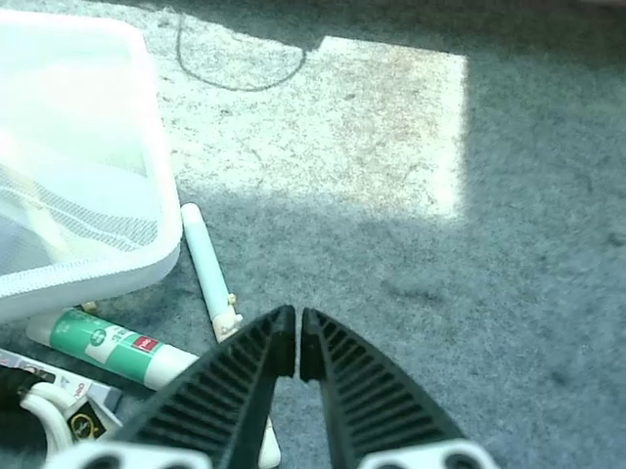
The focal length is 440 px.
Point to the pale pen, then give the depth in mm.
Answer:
(207, 265), 230 mm

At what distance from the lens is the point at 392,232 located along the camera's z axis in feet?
0.865

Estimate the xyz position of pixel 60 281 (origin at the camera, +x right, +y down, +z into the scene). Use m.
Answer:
(-0.111, 0.020, 0.185)

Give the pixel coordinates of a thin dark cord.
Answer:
[235,89]

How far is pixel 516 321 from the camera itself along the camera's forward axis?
24.1 centimetres

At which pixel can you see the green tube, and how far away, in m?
(109, 346), 0.194 m

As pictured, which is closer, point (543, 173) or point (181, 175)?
point (181, 175)

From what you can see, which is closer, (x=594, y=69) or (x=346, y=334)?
(x=346, y=334)

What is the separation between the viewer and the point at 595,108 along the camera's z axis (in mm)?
346

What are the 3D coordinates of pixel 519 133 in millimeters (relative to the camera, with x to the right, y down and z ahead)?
(141, -74, 321)

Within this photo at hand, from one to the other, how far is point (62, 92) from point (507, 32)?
0.353 meters

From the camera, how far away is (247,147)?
28.6 cm

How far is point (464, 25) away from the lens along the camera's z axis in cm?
38.1

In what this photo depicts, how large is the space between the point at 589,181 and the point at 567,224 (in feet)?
0.151

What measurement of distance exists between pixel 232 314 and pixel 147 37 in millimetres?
234

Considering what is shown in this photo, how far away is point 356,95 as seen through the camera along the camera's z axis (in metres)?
0.322

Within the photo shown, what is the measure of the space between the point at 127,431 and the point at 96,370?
0.146 metres

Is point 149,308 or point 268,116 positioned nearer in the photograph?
point 149,308

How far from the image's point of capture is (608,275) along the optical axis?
0.266m

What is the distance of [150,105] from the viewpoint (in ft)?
0.939
